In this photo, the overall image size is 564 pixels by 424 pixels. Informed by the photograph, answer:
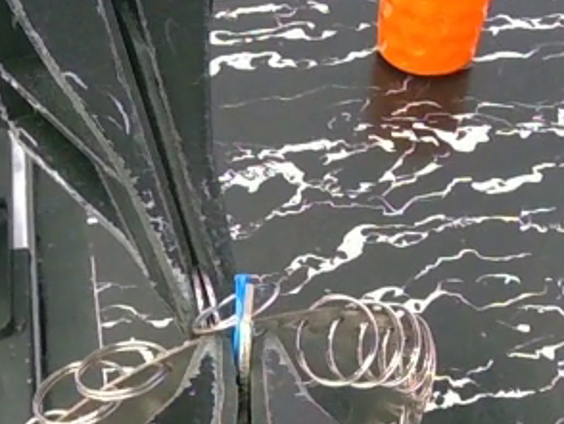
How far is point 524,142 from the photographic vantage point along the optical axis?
57.9 cm

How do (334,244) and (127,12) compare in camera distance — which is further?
(334,244)

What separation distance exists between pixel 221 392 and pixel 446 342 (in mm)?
368

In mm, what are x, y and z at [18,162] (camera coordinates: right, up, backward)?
(-196, 37, -553)

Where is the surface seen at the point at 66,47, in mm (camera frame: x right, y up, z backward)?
(-42, 32, -146)

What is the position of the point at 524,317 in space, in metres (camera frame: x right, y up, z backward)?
(0.151, -0.066, -0.471)

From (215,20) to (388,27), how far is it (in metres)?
0.164

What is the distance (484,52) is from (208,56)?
54.2 centimetres

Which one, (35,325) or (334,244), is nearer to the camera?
(35,325)

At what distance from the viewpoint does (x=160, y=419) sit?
0.319 feet

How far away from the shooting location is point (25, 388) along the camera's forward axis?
43.5cm

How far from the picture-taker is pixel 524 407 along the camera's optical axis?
0.429 m

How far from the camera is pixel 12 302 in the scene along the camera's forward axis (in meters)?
0.468

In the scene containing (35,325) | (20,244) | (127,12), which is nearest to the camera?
(127,12)

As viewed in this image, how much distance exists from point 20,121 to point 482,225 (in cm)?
38.9

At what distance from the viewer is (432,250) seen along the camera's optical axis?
1.667 feet

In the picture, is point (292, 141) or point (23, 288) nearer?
point (23, 288)

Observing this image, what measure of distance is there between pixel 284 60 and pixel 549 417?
1.199 ft

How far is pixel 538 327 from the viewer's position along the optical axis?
0.467m

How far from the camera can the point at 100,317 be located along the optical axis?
47.1 centimetres

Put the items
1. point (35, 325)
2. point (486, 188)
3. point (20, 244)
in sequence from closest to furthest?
point (35, 325)
point (20, 244)
point (486, 188)

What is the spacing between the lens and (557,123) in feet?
1.950

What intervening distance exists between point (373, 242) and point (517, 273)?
0.313 feet
